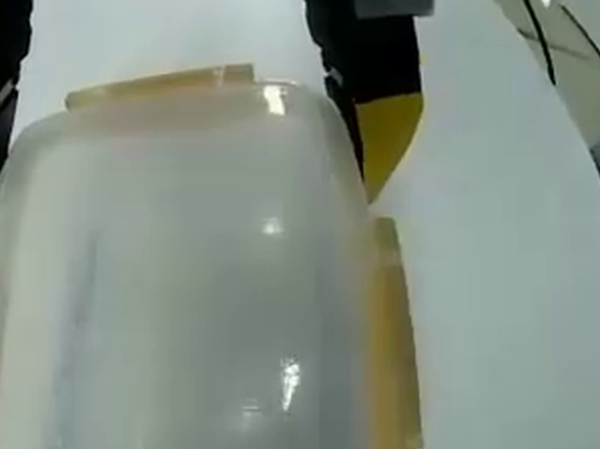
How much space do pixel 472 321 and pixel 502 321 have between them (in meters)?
0.016

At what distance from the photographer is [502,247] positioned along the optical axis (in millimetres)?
188

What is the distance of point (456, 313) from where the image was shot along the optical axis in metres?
0.169

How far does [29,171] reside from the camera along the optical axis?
132 millimetres

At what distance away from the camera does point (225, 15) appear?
269mm

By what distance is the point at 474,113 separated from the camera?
0.232 meters

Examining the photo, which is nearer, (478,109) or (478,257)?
(478,257)

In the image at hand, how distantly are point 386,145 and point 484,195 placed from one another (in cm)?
11.1

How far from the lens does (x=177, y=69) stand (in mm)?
235

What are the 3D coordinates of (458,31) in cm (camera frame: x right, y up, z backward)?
(12.7, 14.9, -28.1)

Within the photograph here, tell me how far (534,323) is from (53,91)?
29.2 centimetres

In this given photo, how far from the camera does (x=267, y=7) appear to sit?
27.5 cm

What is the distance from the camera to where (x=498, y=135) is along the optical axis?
0.226 m

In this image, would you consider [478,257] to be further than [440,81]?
No

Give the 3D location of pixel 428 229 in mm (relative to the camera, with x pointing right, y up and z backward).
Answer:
(58, 0, -188)

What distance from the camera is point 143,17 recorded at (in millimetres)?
270

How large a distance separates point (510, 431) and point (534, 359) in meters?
0.034

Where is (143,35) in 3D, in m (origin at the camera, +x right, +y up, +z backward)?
(-0.093, 0.134, -0.257)

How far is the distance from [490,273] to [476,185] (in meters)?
0.047

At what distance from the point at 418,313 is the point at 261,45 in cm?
17.9
